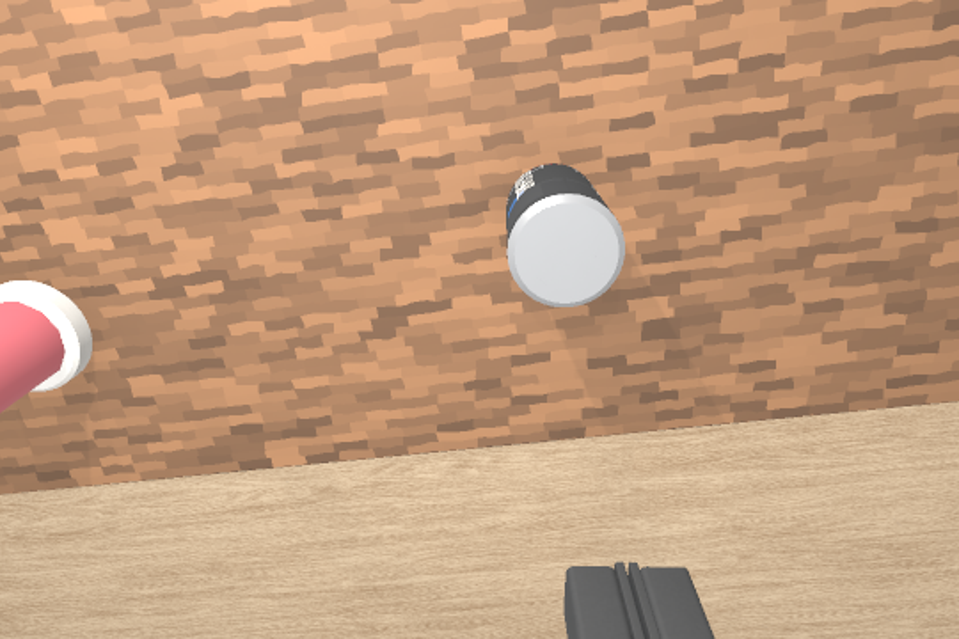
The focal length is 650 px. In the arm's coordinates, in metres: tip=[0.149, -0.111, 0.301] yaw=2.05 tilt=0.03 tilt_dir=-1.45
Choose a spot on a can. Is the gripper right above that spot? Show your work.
Can: pixel (562, 236)
Spot straight below the gripper: (543, 237)
Offset right in the picture: about 0.010 m
Offset up in the picture: about 0.000 m
Picture right, in the arm's axes = (cos(yaw), sin(yaw)) = (cos(2.05), sin(2.05)) = (-0.461, 0.887)
Picture up, in the arm's axes = (-sin(yaw), cos(yaw)) = (-0.887, -0.461)
Move = offset right * picture right + offset up * picture up = 0.010 * (-0.461, 0.887) + 0.000 * (-0.887, -0.461) = (-0.005, 0.009) m
New position = tip + move = (0.149, -0.111) + (-0.005, 0.009) = (0.144, -0.102) m
Distance to move = sqrt((-0.005)^2 + 0.009^2) = 0.010 m
Lined up (within 0.02 m)? 0.010 < 0.02, so yes
